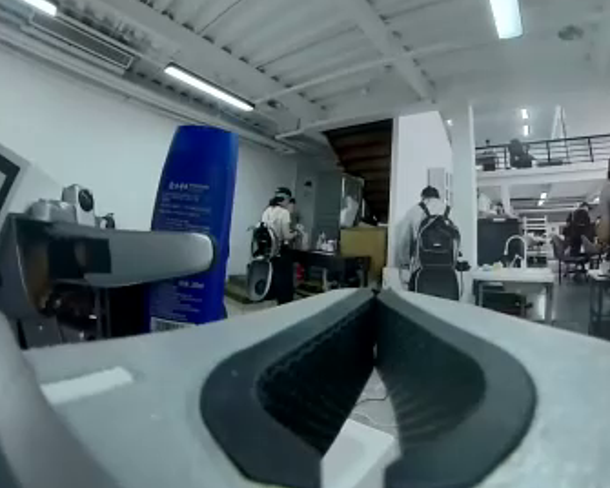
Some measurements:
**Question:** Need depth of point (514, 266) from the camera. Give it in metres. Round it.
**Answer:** Roughly 2.21 metres.

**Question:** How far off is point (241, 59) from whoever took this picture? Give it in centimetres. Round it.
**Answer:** Roughly 267 centimetres.

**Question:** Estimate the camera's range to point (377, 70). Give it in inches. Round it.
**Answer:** Roughly 97 inches.

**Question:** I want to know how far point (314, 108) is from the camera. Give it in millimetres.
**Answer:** Roughly 3608 millimetres.

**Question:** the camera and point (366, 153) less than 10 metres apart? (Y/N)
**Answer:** Y.

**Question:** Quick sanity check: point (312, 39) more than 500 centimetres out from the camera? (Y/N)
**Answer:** N.

